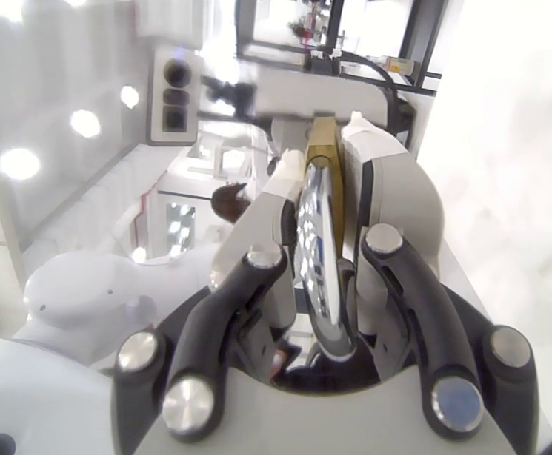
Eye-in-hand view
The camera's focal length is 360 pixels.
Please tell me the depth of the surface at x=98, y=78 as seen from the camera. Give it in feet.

15.3

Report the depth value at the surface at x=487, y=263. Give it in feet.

1.2

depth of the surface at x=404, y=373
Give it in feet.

0.2

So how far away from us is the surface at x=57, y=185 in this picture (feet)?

14.7

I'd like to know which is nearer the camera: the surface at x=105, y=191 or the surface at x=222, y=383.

surface at x=222, y=383

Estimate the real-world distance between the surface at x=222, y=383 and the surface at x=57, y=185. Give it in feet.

16.8

